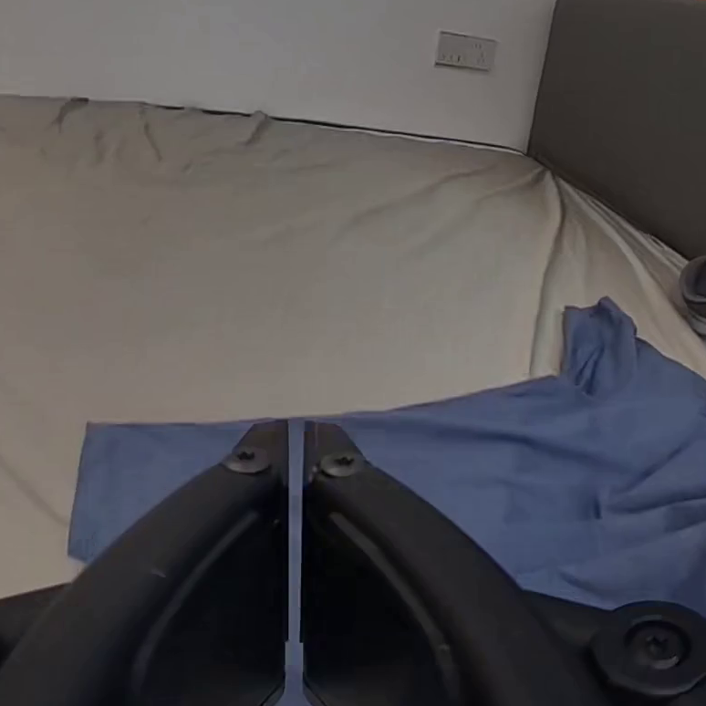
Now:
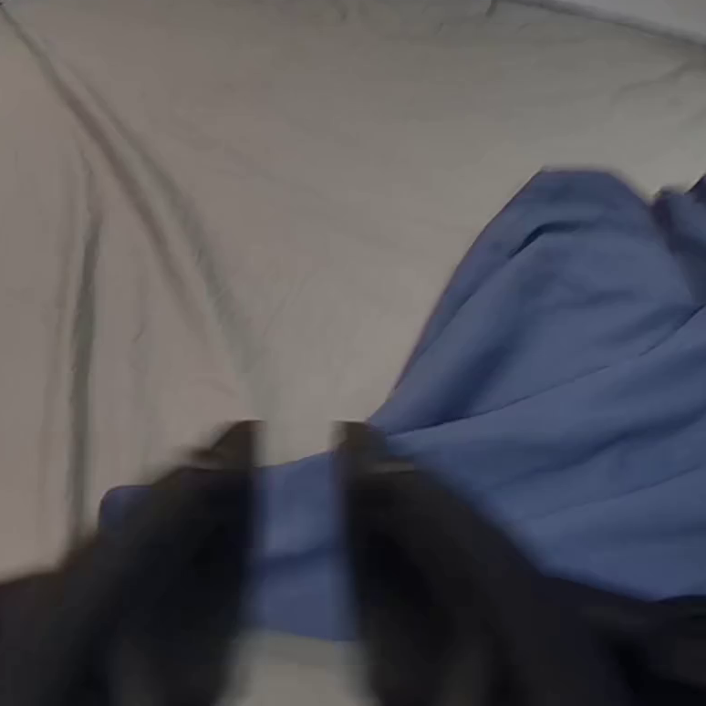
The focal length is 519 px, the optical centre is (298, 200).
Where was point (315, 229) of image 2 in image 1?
out of view
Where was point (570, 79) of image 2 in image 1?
[301, 215]
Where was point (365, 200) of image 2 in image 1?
[33, 375]
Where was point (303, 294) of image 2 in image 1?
out of view
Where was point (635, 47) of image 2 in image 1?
[397, 163]
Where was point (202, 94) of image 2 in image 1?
out of view
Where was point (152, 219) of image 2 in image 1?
out of view
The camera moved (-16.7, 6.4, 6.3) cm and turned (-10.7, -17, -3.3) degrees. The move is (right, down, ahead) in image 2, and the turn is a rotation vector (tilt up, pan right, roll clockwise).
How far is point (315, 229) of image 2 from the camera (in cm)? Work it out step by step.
Match in image 1: out of view, so can't triangulate
Estimated depth ~ 39.5 cm
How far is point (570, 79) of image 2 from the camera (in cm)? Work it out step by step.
Match in image 1: (301, 215)
Lens distortion: too large to triangulate
Estimated depth ~ 70.8 cm
